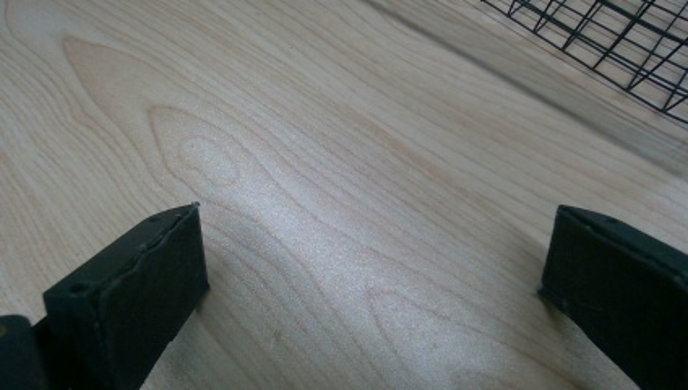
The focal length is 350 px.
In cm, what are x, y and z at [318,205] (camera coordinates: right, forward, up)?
(-0.7, 10.6, -0.3)

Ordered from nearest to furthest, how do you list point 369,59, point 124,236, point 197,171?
point 124,236 → point 197,171 → point 369,59

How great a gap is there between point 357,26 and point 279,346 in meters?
0.120

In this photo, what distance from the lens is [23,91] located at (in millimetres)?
127

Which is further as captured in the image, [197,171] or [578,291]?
[197,171]

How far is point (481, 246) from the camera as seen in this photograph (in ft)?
0.328

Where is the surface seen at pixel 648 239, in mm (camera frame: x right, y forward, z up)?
(57, 66, -8)

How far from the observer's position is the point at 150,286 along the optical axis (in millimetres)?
63

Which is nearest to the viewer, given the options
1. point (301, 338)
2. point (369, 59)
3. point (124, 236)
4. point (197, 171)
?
point (124, 236)

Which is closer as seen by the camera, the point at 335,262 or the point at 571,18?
the point at 335,262

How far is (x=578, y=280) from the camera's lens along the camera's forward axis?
74mm

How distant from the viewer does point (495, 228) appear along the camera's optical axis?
10.2 centimetres

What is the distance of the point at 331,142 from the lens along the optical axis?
0.382 ft

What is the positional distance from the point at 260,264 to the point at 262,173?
0.096 feet

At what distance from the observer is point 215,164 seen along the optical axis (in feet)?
0.370

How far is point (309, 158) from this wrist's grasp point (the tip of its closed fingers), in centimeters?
2.7

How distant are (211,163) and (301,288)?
50 mm

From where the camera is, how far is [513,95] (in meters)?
0.125

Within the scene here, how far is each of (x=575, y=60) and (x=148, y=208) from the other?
0.159 meters

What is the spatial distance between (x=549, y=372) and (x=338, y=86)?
10.6 centimetres

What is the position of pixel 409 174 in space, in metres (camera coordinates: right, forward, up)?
(0.021, 0.111, 0.006)

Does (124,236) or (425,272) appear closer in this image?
(124,236)

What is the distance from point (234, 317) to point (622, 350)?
85 mm

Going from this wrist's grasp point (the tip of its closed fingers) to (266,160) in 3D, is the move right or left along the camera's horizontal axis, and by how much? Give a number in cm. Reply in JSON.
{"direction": "left", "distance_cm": 3.3}

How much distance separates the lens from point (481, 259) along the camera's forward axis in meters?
0.098

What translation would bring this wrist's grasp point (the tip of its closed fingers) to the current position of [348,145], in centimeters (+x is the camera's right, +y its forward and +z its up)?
(-0.7, 0.3, 2.3)

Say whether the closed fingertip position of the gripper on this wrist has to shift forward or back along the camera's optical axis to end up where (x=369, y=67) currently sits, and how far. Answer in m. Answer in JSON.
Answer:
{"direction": "forward", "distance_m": 0.019}
